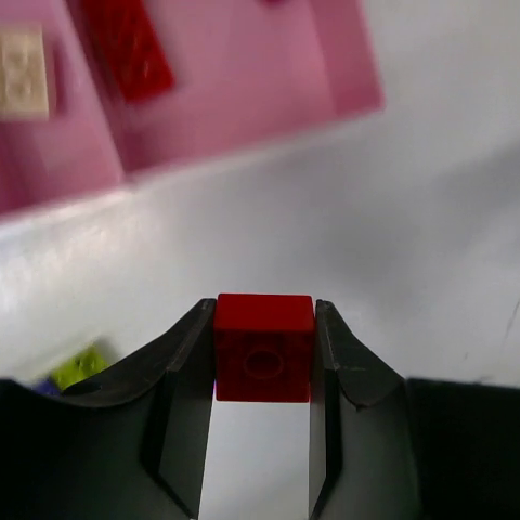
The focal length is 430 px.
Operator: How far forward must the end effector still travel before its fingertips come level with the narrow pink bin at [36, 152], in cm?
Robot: 14.0 centimetres.
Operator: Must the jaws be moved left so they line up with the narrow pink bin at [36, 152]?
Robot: Yes
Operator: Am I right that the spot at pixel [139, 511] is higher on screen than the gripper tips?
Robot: No.
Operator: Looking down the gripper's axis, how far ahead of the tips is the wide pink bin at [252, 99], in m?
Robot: Approximately 0.186 metres.
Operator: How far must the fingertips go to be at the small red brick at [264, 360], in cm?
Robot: roughly 2.4 centimetres
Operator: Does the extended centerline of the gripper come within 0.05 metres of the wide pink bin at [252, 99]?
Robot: Yes
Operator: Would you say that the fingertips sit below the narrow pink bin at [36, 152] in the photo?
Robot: Yes.
